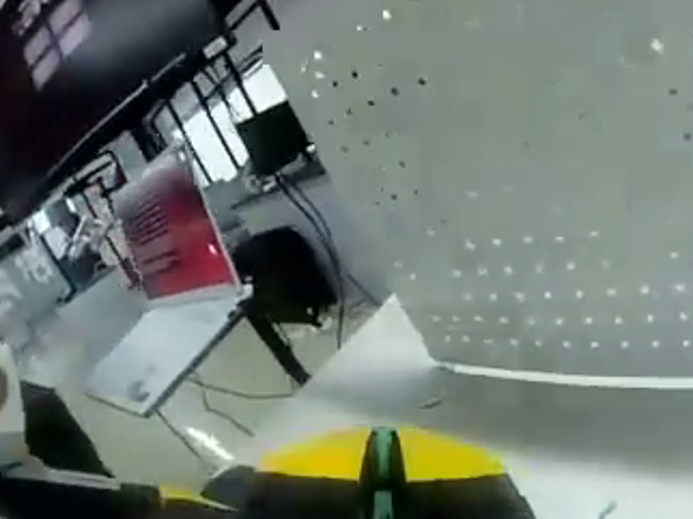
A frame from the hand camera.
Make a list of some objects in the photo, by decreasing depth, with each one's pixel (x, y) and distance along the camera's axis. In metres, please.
1. black monitor: [272, 138], 2.899 m
2. black chair: [289, 283], 2.621 m
3. red display panel: [173, 237], 0.708 m
4. white table: [171, 339], 0.643 m

